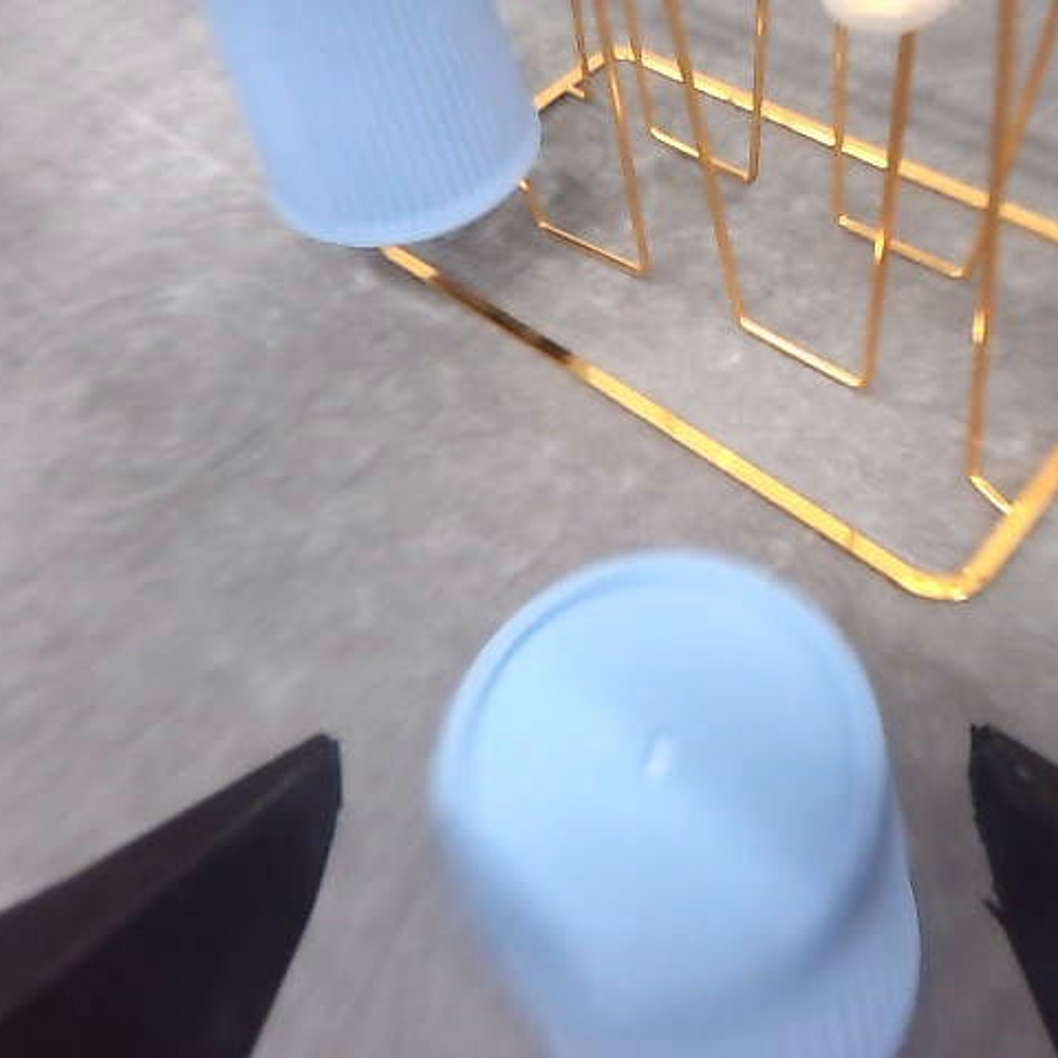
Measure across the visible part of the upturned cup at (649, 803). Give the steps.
Actual span ~ 5.8 cm
Endpoints: (430, 803), (895, 803)
Span in the image = 895 - 430 = 465 px
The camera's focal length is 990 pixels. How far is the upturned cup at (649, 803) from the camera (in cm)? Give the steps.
Depth = focal length * actual span / span in the image = 990 * 5.8 / 465 = 12.3 cm
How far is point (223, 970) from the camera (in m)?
0.10
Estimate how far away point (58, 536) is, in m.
0.29
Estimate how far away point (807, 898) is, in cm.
11.5
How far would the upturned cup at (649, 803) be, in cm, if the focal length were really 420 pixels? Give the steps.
Depth = focal length * actual span / span in the image = 420 * 5.8 / 465 = 5.2 cm
